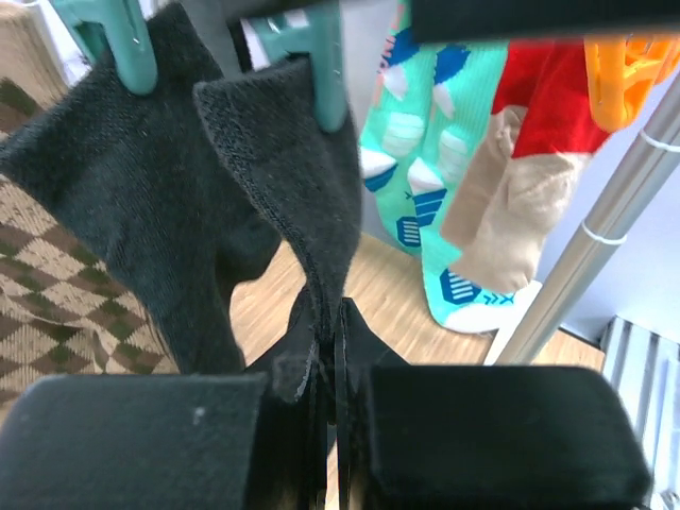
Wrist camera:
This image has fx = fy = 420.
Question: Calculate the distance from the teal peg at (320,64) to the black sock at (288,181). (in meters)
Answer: 0.034 m

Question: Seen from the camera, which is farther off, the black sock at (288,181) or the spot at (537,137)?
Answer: the spot at (537,137)

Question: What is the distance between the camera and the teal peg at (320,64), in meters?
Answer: 0.110 m

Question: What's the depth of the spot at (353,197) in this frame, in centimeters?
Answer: 12.1 cm

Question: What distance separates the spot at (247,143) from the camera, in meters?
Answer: 0.095 m

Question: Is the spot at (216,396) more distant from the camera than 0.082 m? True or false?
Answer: false

